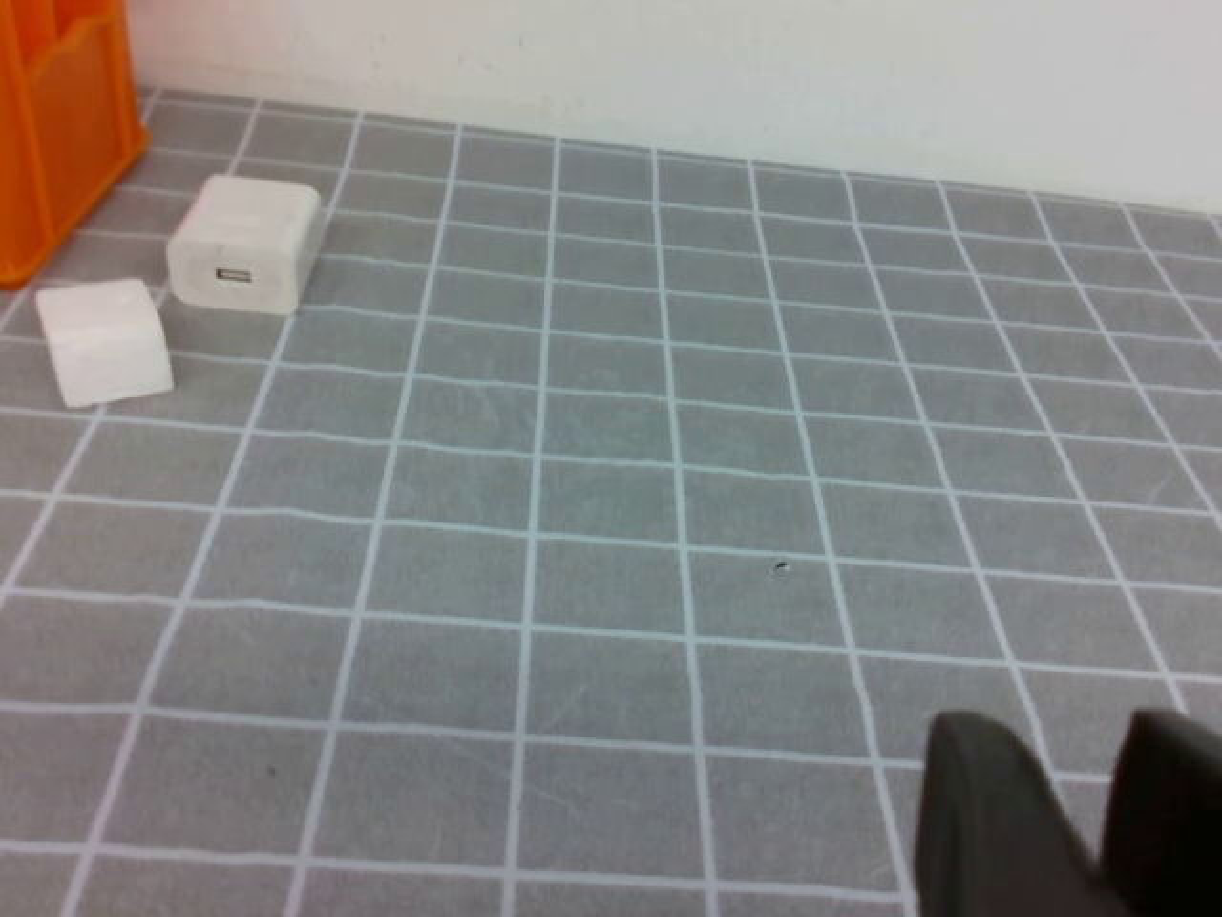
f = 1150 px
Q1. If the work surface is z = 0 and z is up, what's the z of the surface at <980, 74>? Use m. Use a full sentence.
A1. Measured up from the work surface, the surface at <980, 74> is at 0.059 meters.

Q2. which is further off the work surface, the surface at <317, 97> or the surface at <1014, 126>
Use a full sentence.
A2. Of the surface at <317, 97> and the surface at <1014, 126>, the surface at <1014, 126> is higher.

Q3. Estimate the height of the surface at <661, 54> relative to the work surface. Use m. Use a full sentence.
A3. The surface at <661, 54> is 0.048 meters above the work surface.

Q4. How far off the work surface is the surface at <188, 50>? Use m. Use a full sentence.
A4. Measured up from the work surface, the surface at <188, 50> is at 0.019 meters.

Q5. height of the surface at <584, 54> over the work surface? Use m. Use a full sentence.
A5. Measured up from the work surface, the surface at <584, 54> is at 0.043 meters.

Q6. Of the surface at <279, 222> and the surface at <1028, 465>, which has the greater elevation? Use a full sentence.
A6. The one that's higher is the surface at <279, 222>.

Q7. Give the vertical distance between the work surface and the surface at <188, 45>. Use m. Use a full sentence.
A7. Measured up from the work surface, the surface at <188, 45> is at 0.021 meters.

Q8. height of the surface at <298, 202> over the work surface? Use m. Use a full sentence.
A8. The surface at <298, 202> is 0.029 meters above the work surface.

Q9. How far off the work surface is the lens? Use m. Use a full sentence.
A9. The lens's height over the work surface is 0.272 meters.

